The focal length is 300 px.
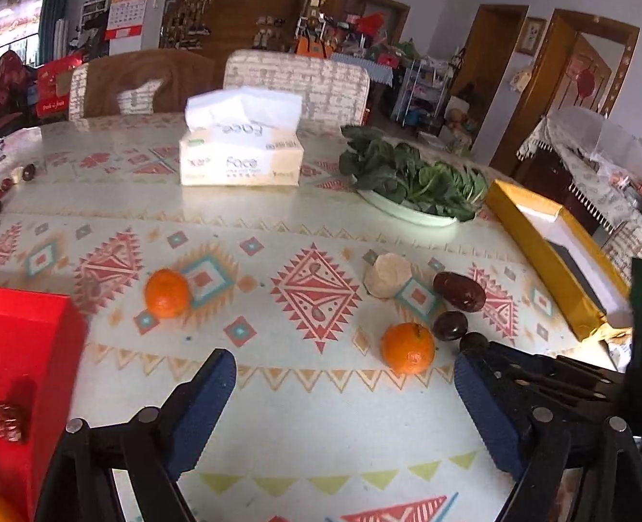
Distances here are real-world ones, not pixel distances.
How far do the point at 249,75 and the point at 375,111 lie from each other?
11.509 ft

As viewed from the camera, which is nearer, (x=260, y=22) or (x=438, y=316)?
(x=438, y=316)

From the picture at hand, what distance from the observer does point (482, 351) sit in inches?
7.03

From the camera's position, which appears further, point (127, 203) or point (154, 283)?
point (127, 203)

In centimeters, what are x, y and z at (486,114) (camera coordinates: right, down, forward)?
(171.3, -157.4, 250.5)

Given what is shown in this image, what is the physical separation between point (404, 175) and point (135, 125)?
48.9cm

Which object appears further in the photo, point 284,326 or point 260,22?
point 260,22

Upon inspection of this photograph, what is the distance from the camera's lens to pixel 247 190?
32.7 centimetres

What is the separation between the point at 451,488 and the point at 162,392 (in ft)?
0.62

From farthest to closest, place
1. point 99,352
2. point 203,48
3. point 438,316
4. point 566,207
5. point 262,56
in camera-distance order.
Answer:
point 203,48, point 566,207, point 262,56, point 438,316, point 99,352

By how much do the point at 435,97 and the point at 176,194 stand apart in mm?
3934

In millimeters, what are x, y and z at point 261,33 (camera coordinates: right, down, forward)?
(-700, -2444, 2468)

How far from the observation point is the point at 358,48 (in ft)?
7.54

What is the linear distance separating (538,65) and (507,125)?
2.358 ft

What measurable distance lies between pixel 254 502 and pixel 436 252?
291mm

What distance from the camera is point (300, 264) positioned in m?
0.26

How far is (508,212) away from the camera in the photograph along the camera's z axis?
0.39 metres

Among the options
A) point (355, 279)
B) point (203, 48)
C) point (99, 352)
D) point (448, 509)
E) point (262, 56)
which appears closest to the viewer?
point (448, 509)

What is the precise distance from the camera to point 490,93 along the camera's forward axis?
8.096 feet

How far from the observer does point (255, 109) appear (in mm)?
302

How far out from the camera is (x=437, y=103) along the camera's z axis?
10.703 feet

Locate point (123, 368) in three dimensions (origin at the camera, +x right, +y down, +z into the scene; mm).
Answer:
(-131, 68, 154)

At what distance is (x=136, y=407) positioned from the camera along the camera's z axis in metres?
0.14
